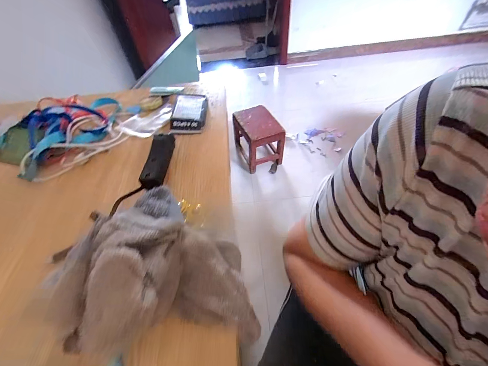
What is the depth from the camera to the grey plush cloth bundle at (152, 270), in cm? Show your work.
Opposite edges: (44, 286), (245, 286)
True size across the view ~ 18.8 cm
Size in the image = 245 - 44 = 201 px
Focal length ~ 220 px
Depth = focal length * true size / size in the image = 220 * 18.8 / 201 = 20.6 cm
